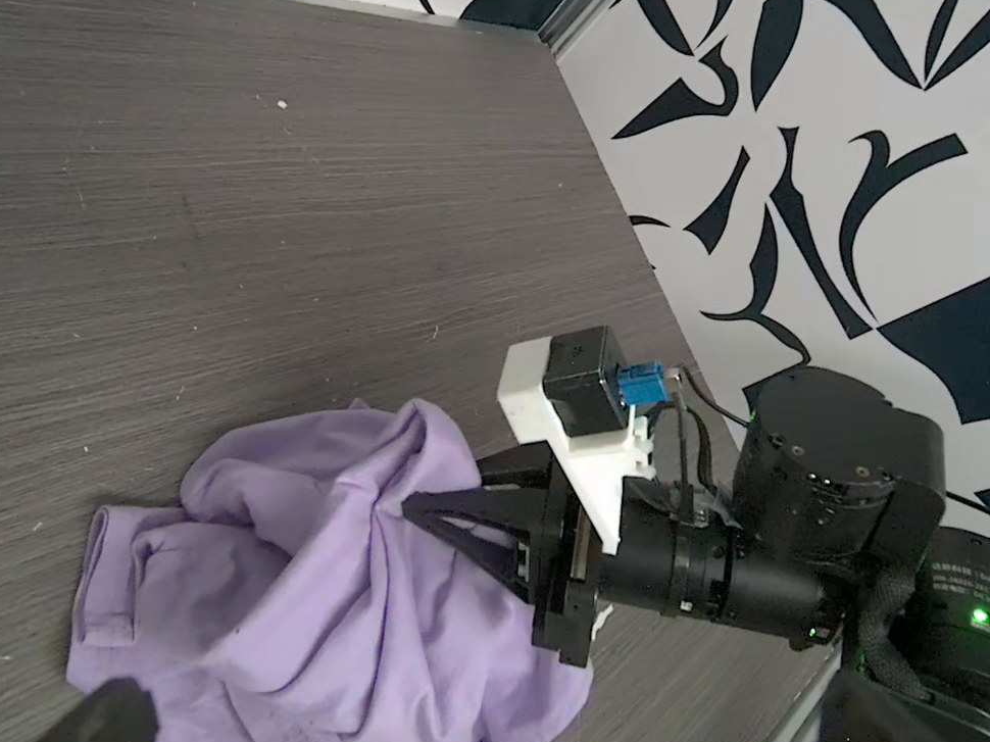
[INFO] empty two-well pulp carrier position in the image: Not in this picture
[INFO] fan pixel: No fan in this image
